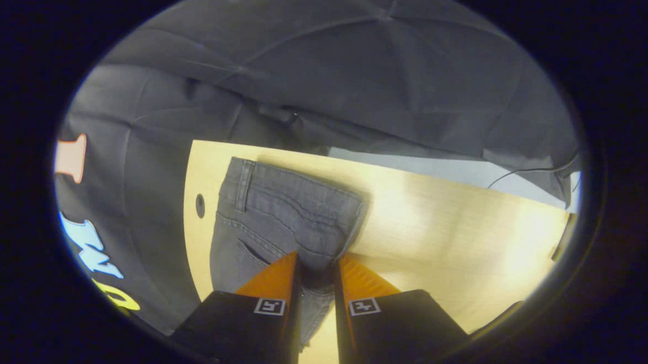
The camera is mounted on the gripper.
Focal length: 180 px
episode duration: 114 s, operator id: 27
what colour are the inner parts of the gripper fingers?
They're orange.
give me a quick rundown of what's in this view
A two-finger gripper is reaching over a pale wood-look table with a folded dark garment on it. Dark fabric hangs around the table, and there are some large colourful letters on the left side.
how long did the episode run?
114 s
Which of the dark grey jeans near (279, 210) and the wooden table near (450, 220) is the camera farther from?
The more distant is the dark grey jeans.
